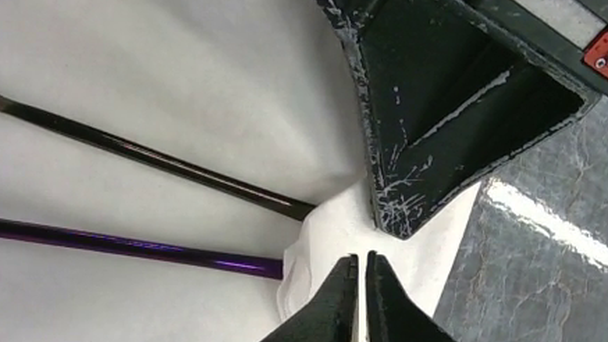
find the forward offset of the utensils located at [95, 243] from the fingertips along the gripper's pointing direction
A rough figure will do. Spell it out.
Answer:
six millimetres
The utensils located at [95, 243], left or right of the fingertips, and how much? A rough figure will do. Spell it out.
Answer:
seventy-three millimetres left
